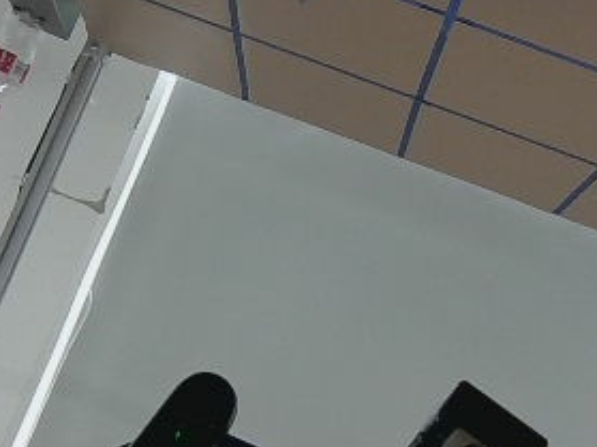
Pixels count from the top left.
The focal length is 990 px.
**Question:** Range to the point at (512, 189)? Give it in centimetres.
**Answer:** 140.7 centimetres

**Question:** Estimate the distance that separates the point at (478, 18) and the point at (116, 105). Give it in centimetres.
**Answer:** 170.0 centimetres

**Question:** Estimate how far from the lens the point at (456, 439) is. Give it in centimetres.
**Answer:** 27.3 centimetres

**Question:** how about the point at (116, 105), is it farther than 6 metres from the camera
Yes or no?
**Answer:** no

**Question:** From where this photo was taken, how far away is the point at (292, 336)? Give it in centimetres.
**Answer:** 243.9 centimetres

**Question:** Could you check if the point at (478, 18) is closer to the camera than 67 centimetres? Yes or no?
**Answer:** no

